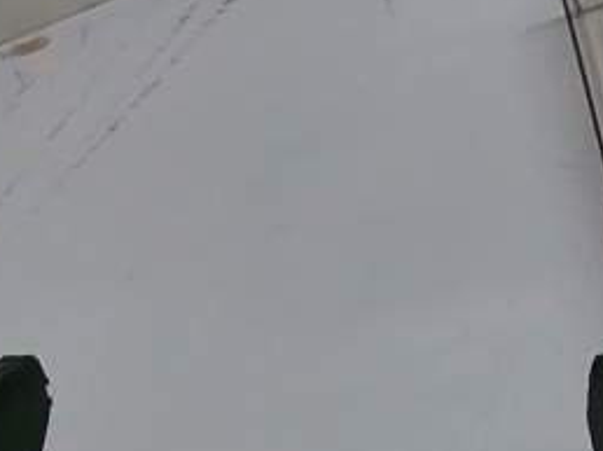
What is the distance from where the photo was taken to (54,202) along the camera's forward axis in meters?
0.545

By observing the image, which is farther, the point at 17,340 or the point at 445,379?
the point at 17,340

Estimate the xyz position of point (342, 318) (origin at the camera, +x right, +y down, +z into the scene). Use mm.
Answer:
(20, 45, 441)

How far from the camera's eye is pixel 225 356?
466mm

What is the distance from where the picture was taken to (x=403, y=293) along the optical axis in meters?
0.430

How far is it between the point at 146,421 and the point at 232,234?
4.23 inches

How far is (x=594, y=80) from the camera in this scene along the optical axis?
0.415 metres

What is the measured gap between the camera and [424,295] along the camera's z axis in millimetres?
425

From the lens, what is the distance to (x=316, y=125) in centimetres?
47.7

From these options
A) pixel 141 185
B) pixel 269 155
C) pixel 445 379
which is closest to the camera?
pixel 445 379

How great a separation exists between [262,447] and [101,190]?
18.3 centimetres

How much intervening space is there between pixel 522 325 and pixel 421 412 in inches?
2.37

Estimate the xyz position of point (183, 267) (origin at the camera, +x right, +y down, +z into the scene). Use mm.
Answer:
(-63, 23, 491)

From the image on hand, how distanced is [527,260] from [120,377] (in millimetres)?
225

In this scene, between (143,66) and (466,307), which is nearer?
(466,307)

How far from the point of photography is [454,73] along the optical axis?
448mm

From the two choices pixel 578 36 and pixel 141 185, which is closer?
pixel 578 36

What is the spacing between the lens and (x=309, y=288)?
454 mm

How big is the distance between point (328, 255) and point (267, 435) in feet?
0.305

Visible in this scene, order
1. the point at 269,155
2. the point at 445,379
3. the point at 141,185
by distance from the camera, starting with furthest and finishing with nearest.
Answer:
the point at 141,185 > the point at 269,155 > the point at 445,379

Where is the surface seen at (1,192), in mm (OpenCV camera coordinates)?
(-182, -19, 566)

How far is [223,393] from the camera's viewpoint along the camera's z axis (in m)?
0.460

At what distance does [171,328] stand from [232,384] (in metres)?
0.049
